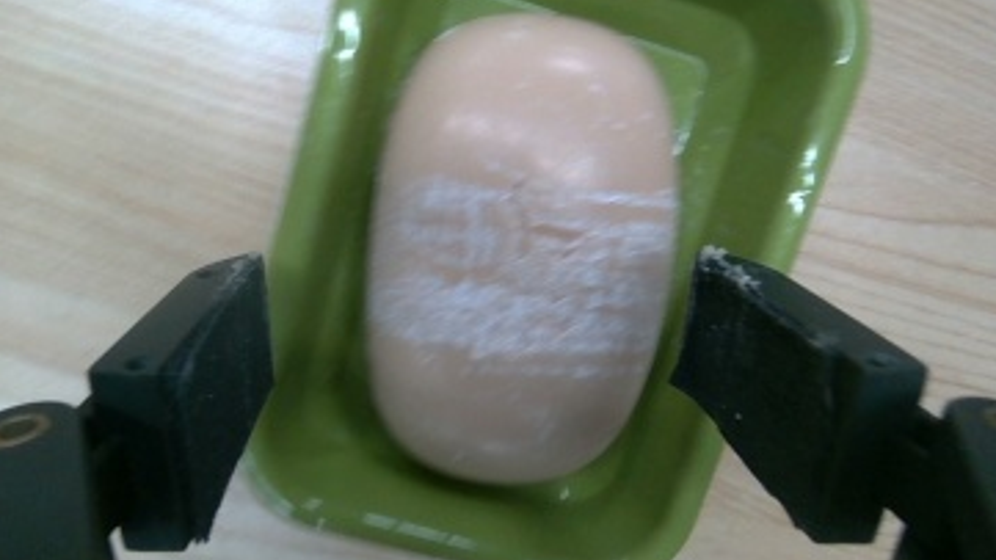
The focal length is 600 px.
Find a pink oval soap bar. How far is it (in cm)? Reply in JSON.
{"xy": [522, 238], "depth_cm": 10.2}
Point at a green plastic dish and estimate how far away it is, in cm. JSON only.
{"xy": [826, 108], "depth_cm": 10.9}
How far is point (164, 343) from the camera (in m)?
0.07
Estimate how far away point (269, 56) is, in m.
0.14
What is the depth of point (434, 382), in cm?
10.8
